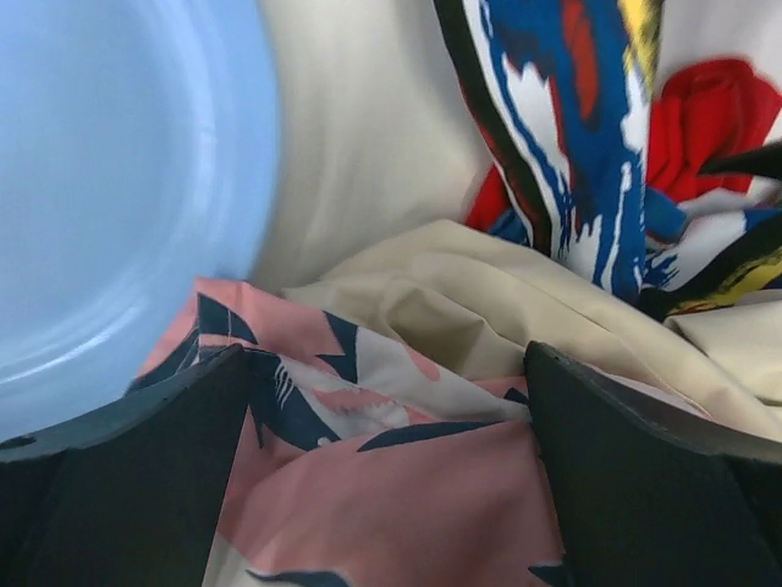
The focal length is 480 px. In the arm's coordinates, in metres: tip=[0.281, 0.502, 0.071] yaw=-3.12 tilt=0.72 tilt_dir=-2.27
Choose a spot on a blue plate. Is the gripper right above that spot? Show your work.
Blue plate: pixel (139, 121)
Where the gripper would land: (388, 356)
Error right in the image ≈ -0.056 m
Error up in the image ≈ 0.069 m
Image right, in the arm's axes = (cos(yaw), sin(yaw)) = (cos(-3.12), sin(-3.12)) = (-1.000, -0.022)
Image up, in the arm's axes = (-sin(yaw), cos(yaw)) = (0.022, -1.000)
Move = error right × image right + error up × image up = -0.056 × (-1.000, -0.022) + 0.069 × (0.022, -1.000) = (0.058, -0.068) m
Target = tip + move = (0.281, 0.502) + (0.058, -0.068) = (0.339, 0.434) m
Length of the move = √(0.058² + (-0.068)²) = 0.089 m
Lined up (within 0.02 m)? 0.089 ≥ 0.02, so no
